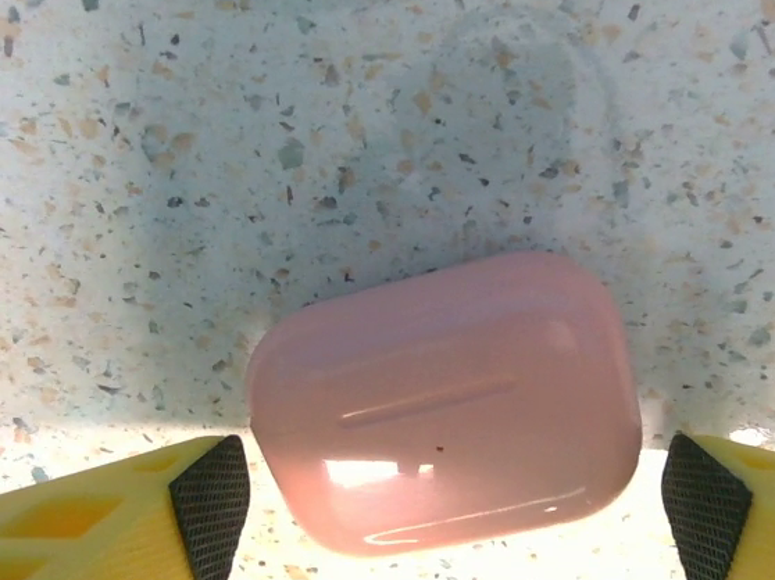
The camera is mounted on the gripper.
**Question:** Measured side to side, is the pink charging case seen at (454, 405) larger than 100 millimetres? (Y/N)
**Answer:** N

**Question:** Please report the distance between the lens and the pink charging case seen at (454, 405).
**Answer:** Looks like 81 millimetres.

